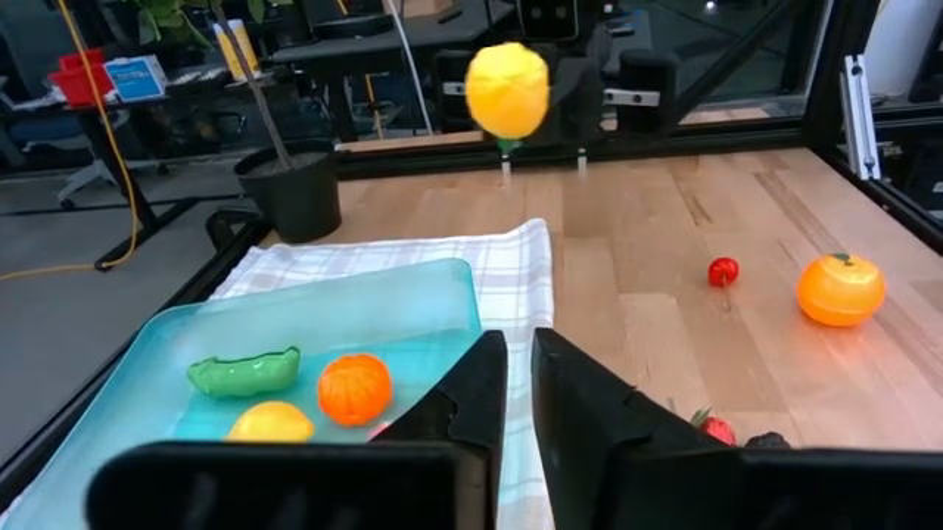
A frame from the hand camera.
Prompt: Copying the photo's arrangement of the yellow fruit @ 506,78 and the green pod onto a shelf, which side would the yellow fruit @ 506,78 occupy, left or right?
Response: Right

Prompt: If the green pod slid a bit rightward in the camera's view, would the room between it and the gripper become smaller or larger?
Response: Smaller

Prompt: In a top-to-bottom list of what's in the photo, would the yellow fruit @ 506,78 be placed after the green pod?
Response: No

